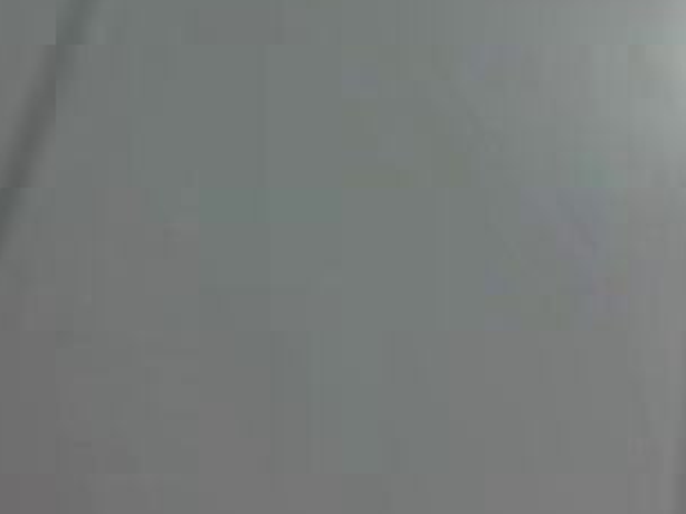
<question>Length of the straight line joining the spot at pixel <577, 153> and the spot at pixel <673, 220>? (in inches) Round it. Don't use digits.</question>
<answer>three inches</answer>
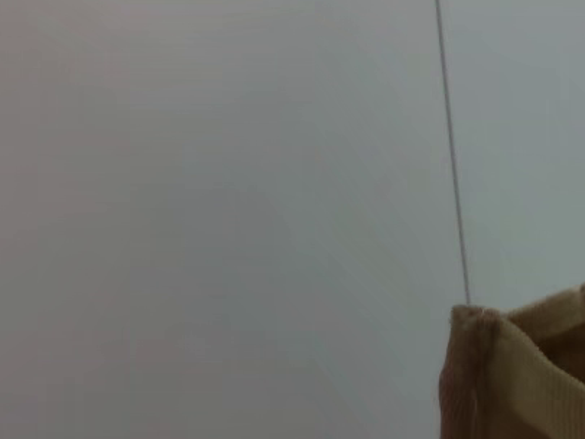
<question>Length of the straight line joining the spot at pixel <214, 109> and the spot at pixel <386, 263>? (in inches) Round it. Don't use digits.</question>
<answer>six inches</answer>
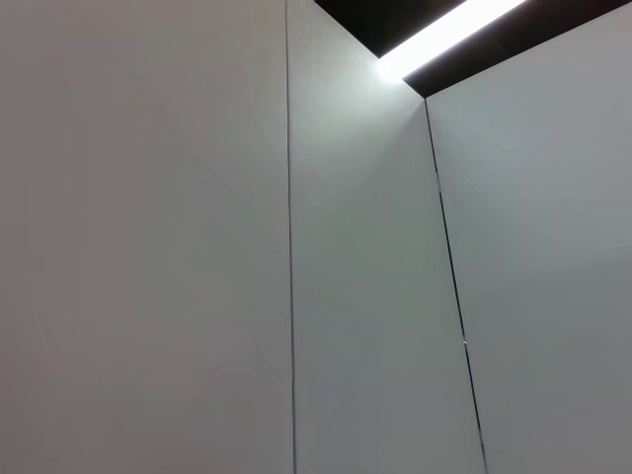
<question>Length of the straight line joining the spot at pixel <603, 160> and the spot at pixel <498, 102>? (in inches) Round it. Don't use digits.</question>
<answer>nine inches</answer>
